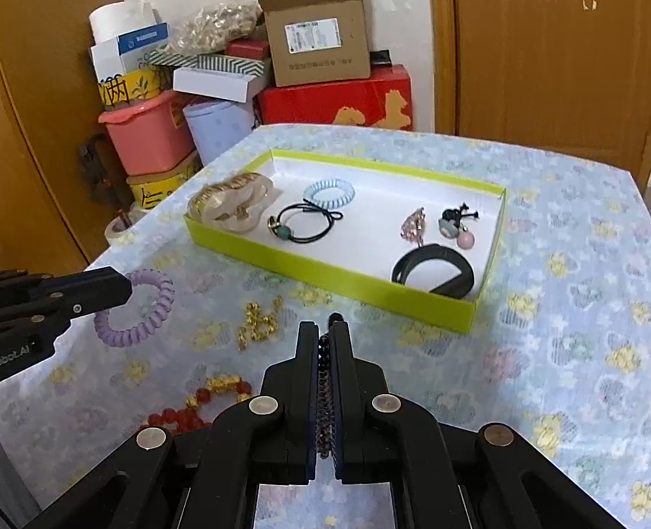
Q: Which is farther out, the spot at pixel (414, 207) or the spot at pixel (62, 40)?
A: the spot at pixel (62, 40)
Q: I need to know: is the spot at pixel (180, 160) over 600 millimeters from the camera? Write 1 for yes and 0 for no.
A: 1
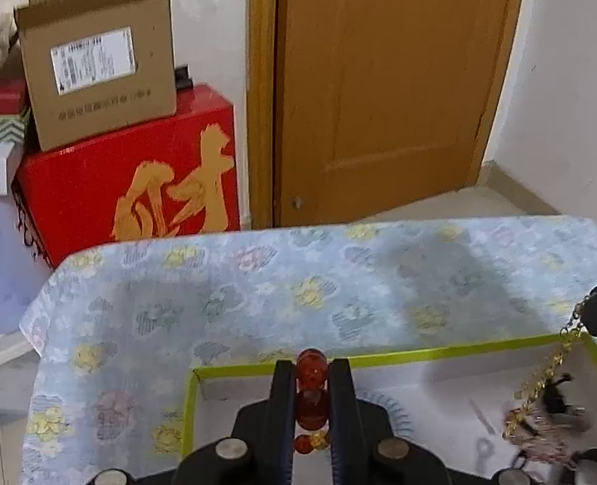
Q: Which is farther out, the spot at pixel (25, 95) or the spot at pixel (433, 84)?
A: the spot at pixel (433, 84)
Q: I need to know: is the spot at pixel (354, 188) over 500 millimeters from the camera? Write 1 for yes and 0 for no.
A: 1
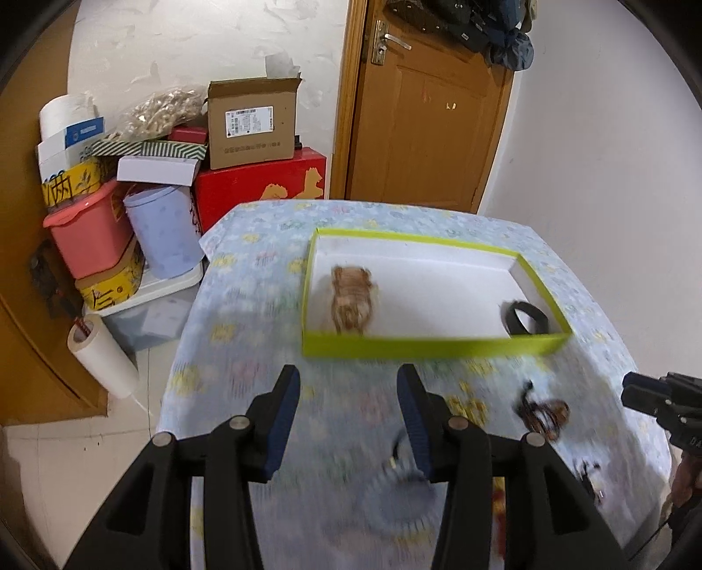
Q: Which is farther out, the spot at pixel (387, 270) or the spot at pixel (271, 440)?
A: the spot at pixel (387, 270)
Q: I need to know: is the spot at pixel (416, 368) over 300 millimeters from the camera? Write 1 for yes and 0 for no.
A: 0
